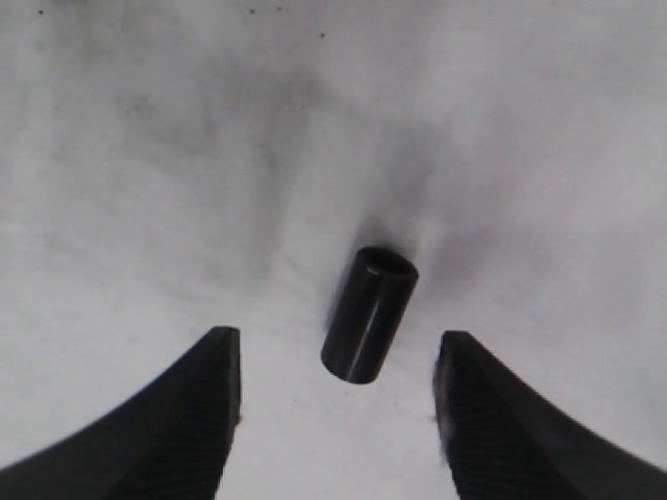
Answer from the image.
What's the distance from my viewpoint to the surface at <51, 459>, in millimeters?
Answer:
66
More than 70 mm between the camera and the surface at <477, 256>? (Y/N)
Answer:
Y
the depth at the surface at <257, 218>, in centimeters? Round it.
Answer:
15
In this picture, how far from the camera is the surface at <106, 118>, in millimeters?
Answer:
138
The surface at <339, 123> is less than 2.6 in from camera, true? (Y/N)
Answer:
N
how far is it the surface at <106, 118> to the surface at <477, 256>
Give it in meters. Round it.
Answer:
0.11
